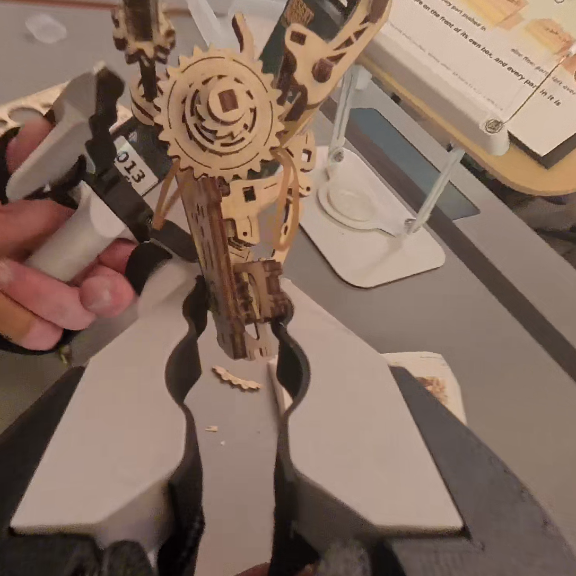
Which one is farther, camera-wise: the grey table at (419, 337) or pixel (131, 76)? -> Pixel (131, 76) is deeper.
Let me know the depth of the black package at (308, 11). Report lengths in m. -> 0.400 metres, roughly.
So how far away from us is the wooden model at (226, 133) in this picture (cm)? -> Roughly 10.2 centimetres.
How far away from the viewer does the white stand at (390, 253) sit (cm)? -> Maybe 50.9 centimetres.
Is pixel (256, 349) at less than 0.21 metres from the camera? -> Yes.
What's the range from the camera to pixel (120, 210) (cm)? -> Pixel (120, 210) sits about 25.3 centimetres away.
